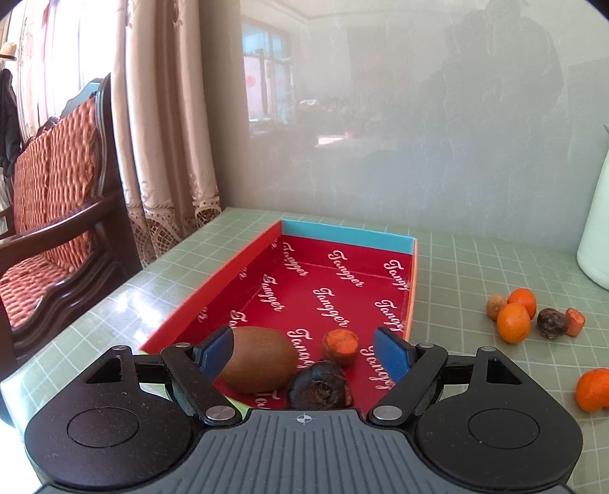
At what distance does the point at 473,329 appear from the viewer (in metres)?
0.244

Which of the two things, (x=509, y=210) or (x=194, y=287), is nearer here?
(x=194, y=287)

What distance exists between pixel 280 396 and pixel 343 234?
195mm

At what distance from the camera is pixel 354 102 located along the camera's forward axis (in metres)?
0.423

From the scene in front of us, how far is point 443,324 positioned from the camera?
0.255 meters

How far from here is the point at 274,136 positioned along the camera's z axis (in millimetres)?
508

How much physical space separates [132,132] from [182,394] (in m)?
0.545

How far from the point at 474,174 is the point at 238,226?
0.414 meters

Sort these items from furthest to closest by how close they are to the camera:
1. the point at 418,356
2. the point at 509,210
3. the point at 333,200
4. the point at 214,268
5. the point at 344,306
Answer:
the point at 333,200 > the point at 509,210 > the point at 214,268 > the point at 344,306 > the point at 418,356

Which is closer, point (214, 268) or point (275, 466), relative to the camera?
point (275, 466)

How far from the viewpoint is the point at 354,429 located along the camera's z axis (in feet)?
0.181

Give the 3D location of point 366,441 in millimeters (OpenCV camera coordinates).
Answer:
(13, 38, 51)

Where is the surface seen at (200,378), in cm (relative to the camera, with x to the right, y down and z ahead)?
(-3.0, 3.4, 7.4)

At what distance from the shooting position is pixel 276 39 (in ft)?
1.333

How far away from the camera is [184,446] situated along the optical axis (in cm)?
4.6

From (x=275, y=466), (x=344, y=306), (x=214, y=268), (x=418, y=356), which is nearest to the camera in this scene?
(x=275, y=466)

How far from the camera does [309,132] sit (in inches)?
18.89

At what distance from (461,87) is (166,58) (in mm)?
539

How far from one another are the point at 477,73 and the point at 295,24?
12.83 inches

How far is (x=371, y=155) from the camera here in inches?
18.01

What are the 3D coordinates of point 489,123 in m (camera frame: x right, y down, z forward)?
(0.299, -0.224, 0.345)

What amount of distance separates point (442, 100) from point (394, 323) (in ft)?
1.185

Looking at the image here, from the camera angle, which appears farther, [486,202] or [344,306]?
[486,202]
